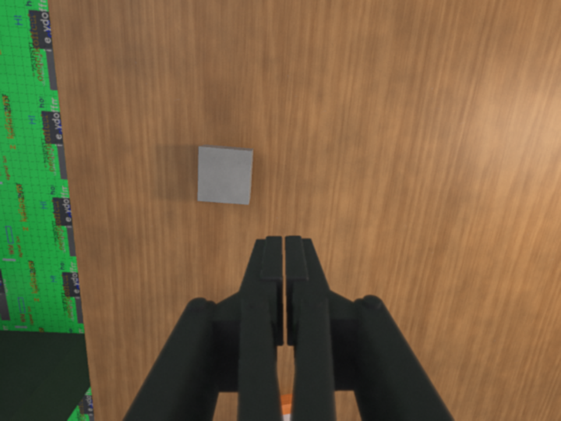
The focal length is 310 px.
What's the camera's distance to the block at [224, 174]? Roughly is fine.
33 centimeters
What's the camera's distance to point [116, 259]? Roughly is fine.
39 centimeters
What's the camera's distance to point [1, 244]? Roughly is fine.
131 centimeters
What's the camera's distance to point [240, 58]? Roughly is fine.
33 centimeters
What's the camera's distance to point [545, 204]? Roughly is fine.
39 centimeters
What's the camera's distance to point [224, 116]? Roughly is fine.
35 centimeters
